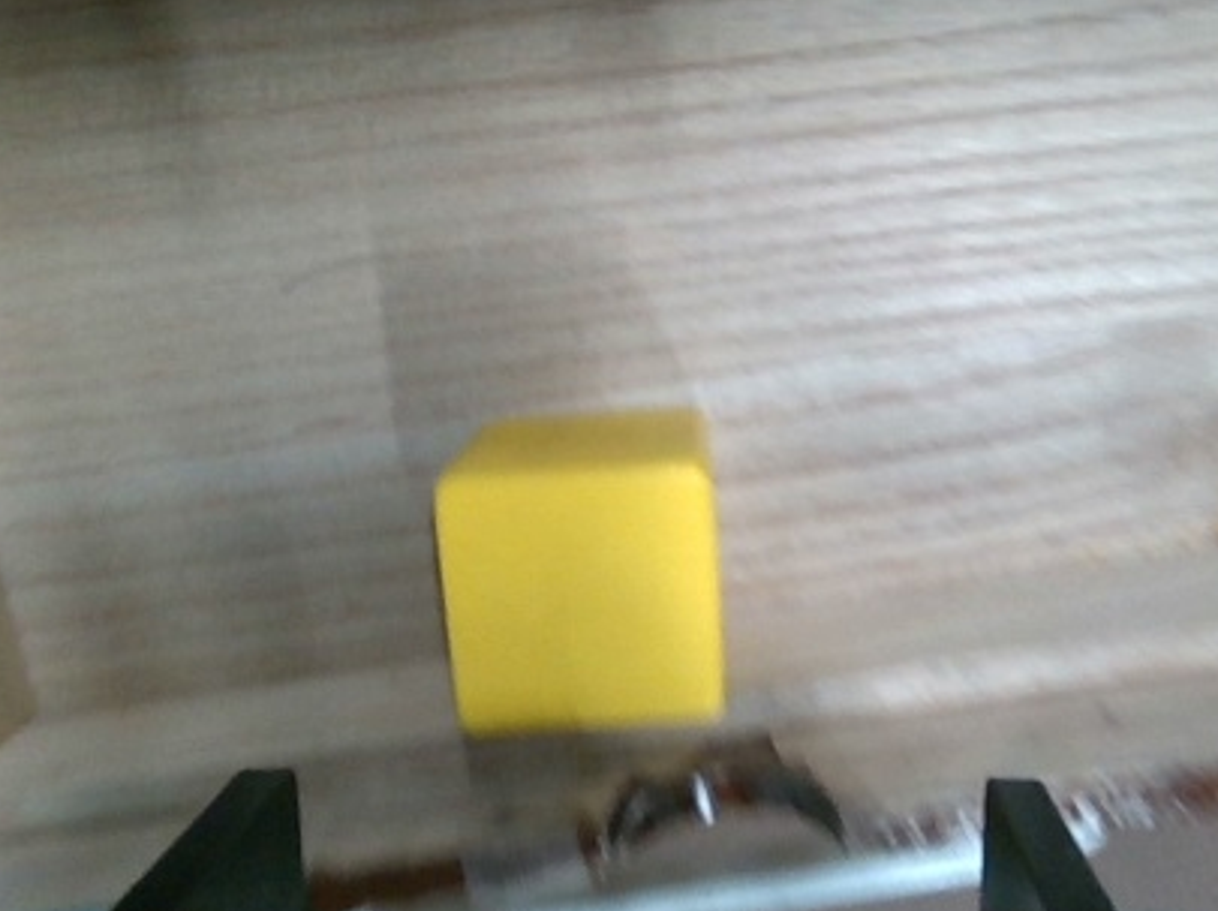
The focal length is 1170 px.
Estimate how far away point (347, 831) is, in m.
0.211
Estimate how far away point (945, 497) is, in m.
0.257
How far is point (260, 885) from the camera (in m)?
0.137
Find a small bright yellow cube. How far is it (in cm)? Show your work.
Location: (578, 545)
Endpoints: (442, 580), (718, 564)
Apparent size = √((718 - 442)² + (580 - 564)²) = 276 px
Actual size ≈ 4.9 cm
Depth = focal length × actual size / apparent size = 1170 × 4.9 / 276 = 20.8 cm
